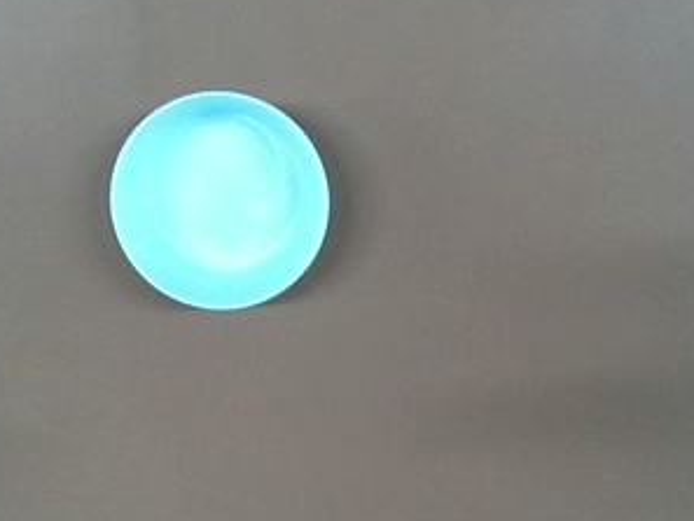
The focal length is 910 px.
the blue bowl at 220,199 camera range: 53.5 centimetres
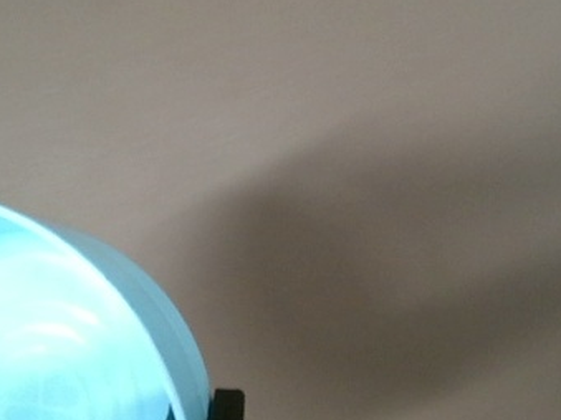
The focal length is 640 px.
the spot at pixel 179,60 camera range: 29.1 centimetres
